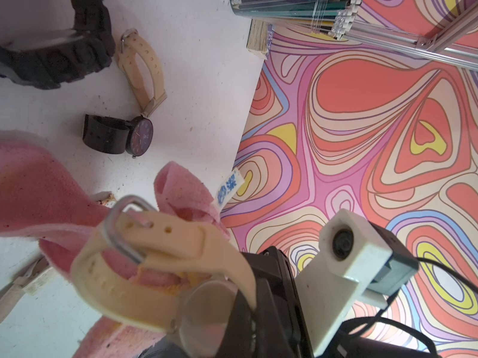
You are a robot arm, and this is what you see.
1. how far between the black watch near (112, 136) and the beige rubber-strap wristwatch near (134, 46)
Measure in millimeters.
Straight line: 73 millimeters.
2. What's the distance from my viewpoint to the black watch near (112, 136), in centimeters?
Its depth is about 17.0 centimeters.
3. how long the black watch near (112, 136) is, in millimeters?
Maybe 71 millimeters.
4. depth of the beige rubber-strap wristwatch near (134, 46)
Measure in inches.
Looks like 6.7 inches.
